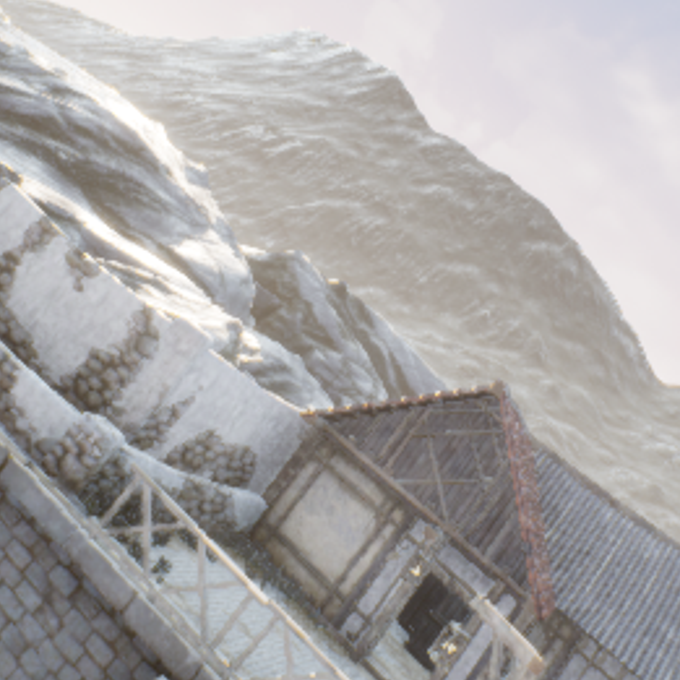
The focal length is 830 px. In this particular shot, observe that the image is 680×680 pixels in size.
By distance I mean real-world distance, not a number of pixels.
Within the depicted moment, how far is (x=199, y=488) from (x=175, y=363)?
2955mm

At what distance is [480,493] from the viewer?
17.6 meters

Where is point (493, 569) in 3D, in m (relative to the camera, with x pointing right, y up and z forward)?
(3.06, -4.34, 17.21)

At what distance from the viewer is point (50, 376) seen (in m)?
15.8

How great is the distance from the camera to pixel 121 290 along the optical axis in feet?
51.8

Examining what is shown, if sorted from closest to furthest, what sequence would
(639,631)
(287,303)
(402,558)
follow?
(402,558)
(639,631)
(287,303)

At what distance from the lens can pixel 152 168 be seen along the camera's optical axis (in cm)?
3061

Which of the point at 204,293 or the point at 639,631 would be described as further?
the point at 204,293

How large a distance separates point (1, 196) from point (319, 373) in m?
19.0

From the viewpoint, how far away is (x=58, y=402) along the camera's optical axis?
14.5 m

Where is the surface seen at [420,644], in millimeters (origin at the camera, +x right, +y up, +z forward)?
(2004, -7088, 21466)

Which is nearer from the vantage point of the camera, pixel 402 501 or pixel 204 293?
pixel 402 501

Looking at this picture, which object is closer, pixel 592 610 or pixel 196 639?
pixel 196 639

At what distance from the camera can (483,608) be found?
40.6 feet

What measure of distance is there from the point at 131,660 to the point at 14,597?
2.11m

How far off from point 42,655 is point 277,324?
2449 centimetres

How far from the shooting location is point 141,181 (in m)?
29.4

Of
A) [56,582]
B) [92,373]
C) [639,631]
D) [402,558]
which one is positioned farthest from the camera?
[639,631]

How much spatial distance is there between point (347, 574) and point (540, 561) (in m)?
4.11

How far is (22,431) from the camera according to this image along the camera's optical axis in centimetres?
1455

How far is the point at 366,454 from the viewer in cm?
1844

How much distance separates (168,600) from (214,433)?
15.2 ft

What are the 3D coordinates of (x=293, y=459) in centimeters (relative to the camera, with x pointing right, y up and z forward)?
(-99, -249, 1920)
